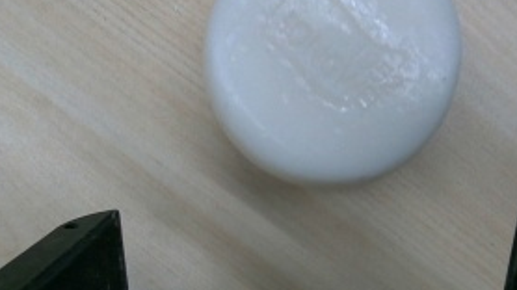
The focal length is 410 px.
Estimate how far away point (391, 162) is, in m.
0.100
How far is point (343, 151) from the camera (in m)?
0.098
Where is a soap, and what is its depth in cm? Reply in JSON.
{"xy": [333, 73], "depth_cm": 9.6}
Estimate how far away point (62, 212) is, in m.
0.135
